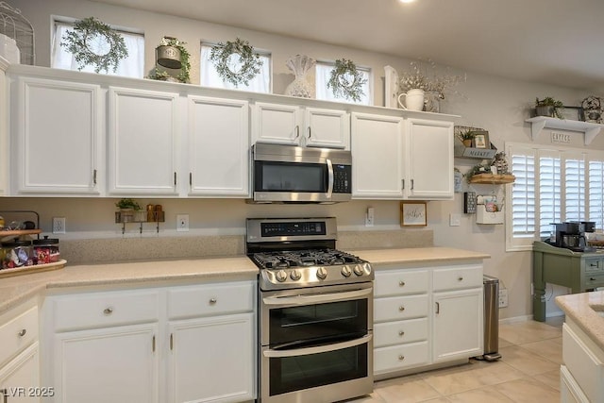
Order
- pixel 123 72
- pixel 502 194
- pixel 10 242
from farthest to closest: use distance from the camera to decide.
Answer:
pixel 502 194, pixel 123 72, pixel 10 242

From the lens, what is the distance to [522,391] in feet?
7.82

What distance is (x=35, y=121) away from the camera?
1.96 metres

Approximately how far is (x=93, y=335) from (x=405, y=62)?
3380mm

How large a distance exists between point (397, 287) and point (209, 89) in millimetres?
1988

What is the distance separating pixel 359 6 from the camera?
2.38 metres

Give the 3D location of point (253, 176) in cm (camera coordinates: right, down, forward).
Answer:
(-35, -19, 238)

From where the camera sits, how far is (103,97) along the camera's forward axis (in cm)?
209

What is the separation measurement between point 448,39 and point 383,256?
1.98 metres

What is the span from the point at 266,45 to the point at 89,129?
5.07 ft

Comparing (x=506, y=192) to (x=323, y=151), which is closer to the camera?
(x=323, y=151)

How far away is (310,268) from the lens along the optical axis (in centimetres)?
213

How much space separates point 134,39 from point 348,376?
9.58 feet

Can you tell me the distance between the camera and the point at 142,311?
1888 mm

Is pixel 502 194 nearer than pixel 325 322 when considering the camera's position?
No

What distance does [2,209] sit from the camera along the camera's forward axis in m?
2.16

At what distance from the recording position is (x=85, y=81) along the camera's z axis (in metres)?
2.06

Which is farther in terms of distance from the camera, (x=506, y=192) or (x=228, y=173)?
(x=506, y=192)

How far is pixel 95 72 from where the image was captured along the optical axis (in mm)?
2176

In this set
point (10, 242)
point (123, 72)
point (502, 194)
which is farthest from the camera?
point (502, 194)

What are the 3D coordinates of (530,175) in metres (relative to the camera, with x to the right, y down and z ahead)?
(2.65, -0.31, 3.79)

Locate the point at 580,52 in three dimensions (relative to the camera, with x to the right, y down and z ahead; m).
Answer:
(2.63, -1.40, 3.08)

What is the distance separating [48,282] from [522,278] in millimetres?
4436
